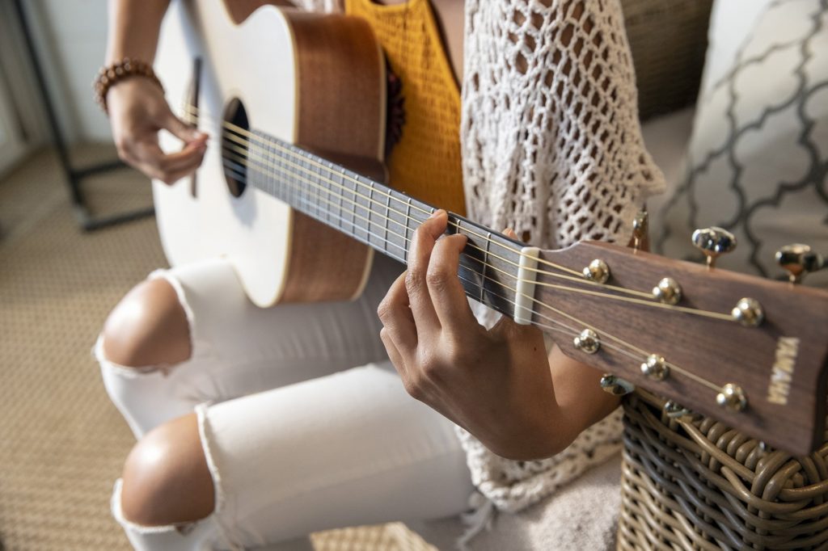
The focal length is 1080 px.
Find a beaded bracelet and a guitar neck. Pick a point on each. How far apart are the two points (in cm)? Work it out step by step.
Beaded bracelet: pixel (120, 75), depth ≈ 130.6 cm
Guitar neck: pixel (378, 216), depth ≈ 94.3 cm
Gap in the image plane ≈ 37.7 cm
Depth gap = 130.6 − 94.3 = 36.3 cm
Distance = √(gap in the image plane² + depth gap²) = √(37.7² + 36.3²) = 52.3 cm
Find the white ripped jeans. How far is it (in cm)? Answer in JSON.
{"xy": [290, 419], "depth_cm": 105.7}
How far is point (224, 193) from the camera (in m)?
1.326
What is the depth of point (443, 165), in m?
1.093
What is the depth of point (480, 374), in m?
0.817
